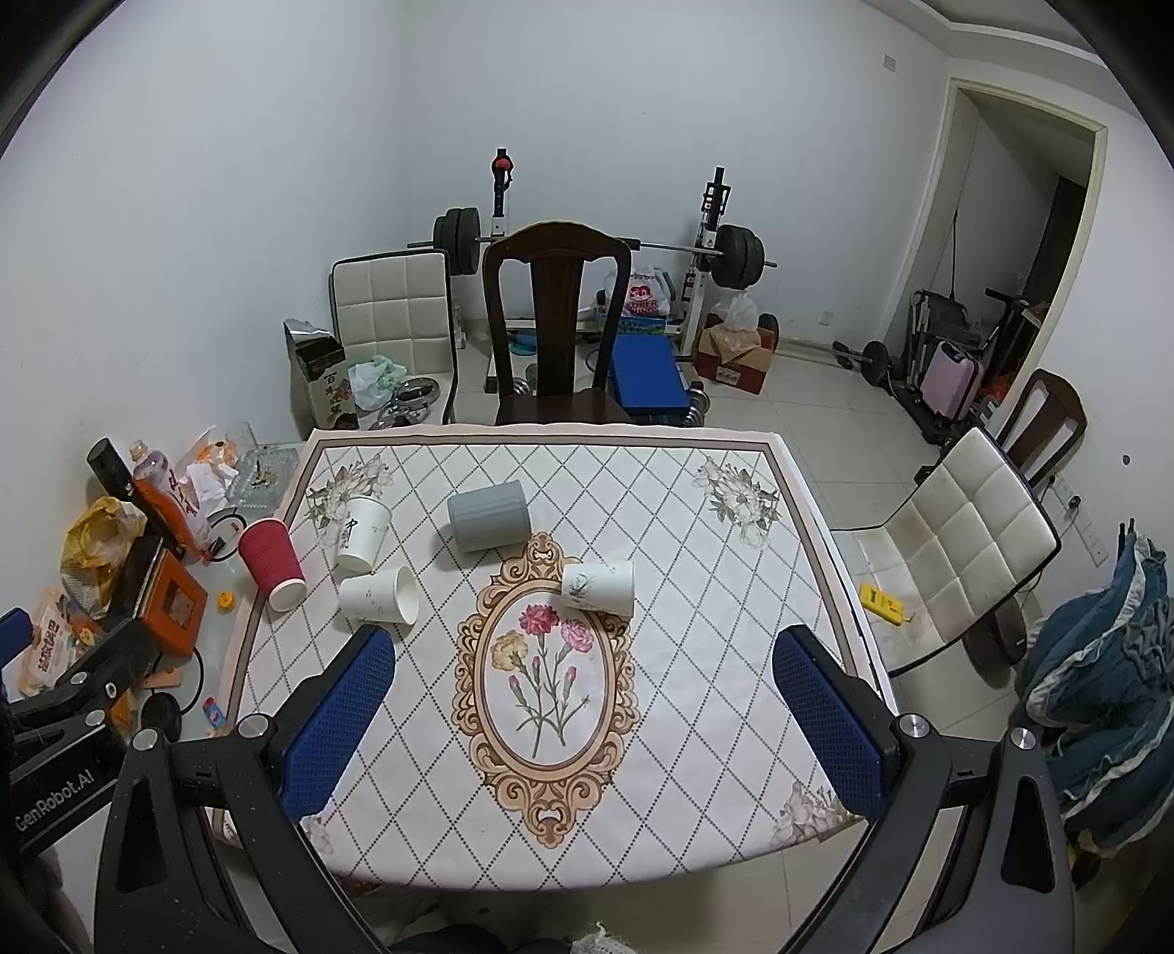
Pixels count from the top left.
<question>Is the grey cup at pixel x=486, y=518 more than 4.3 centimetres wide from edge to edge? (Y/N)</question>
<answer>Y</answer>
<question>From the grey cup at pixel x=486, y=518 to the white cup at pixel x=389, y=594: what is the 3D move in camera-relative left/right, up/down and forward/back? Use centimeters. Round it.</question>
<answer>left by 10, down by 9, back by 8</answer>
